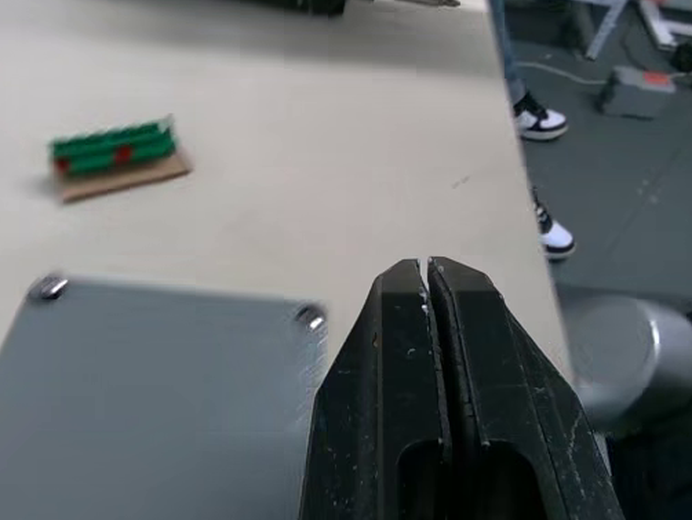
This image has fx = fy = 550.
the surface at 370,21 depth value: 0.324 meters
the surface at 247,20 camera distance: 0.314 meters
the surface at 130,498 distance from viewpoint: 0.118 meters
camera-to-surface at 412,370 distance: 0.064 meters
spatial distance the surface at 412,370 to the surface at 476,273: 0.024 meters
